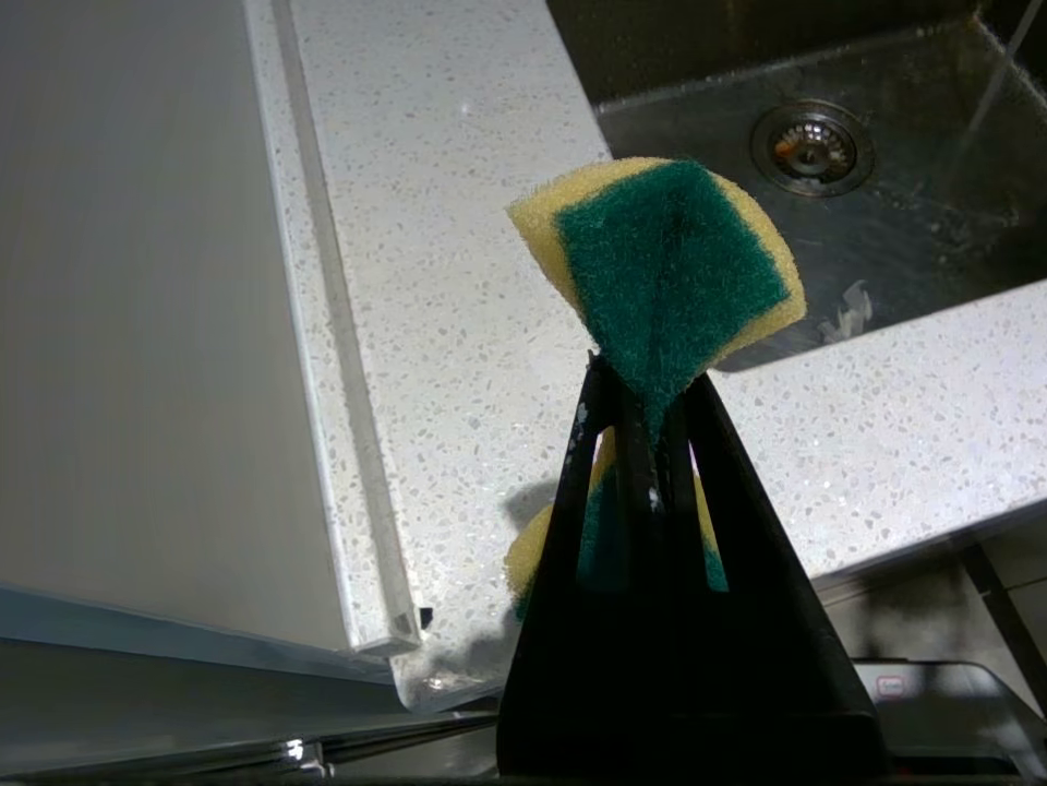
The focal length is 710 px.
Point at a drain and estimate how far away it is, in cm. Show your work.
Position in the image: (813, 145)
Endpoints: (751, 148), (873, 148)
Span in pixels = 873 - 751 = 122 px
Real span ≈ 11.1 cm
Depth = focal length * real span / span in pixels = 710 * 11.1 / 122 = 64.6 cm
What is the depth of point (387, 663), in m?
0.249
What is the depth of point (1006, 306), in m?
0.317
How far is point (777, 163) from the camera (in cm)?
64.8
